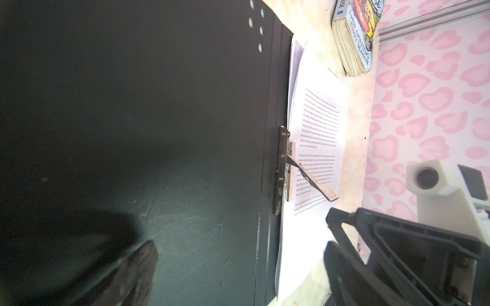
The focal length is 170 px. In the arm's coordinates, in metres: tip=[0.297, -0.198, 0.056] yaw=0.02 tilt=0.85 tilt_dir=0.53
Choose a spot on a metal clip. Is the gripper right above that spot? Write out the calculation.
Metal clip: pixel (282, 164)
Spot straight below the gripper: (192, 222)
Offset right in the image ≈ 0.112 m
Offset up in the image ≈ 0.030 m
Image right, in the arm's axes = (cos(yaw), sin(yaw)) = (cos(0.02), sin(0.02)) = (1.000, 0.020)
Image up, in the arm's axes = (-sin(yaw), cos(yaw)) = (-0.020, 1.000)
Move = offset right × image right + offset up × image up = 0.112 × (1.000, 0.020) + 0.030 × (-0.020, 1.000) = (0.111, 0.032) m
Goal = tip + move = (0.297, -0.198) + (0.111, 0.032) = (0.408, -0.166) m
Distance to move = √(0.111² + 0.032²) = 0.116 m
Lined up (within 0.02 m)? 0.116 ≥ 0.02, so no
